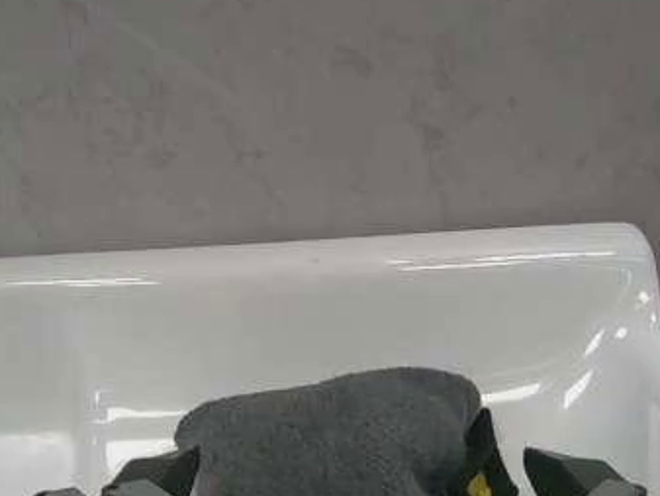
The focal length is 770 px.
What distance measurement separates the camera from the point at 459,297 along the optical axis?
0.932 feet

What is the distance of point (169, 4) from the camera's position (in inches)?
10.36

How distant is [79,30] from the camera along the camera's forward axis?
0.266m

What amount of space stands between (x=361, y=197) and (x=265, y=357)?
7.2cm

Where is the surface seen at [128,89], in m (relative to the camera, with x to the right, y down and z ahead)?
(-0.072, -0.056, 0.276)

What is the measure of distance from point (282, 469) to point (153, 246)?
12.0cm

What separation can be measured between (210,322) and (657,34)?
190mm

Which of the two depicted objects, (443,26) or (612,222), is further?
(612,222)

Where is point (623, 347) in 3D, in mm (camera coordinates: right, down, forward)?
(104, 35, 270)

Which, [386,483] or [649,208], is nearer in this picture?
[386,483]

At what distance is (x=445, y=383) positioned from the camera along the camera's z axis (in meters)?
0.249

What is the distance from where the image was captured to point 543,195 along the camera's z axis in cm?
29.9

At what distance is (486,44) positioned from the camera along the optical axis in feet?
0.892

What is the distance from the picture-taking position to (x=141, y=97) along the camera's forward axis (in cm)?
27.7

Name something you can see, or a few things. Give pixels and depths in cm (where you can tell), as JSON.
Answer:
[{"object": "grey towel", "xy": [326, 449]}, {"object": "grey wall", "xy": [298, 10], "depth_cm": 26.5}]

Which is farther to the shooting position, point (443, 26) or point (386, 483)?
point (443, 26)

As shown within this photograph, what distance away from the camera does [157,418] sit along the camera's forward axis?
0.943ft
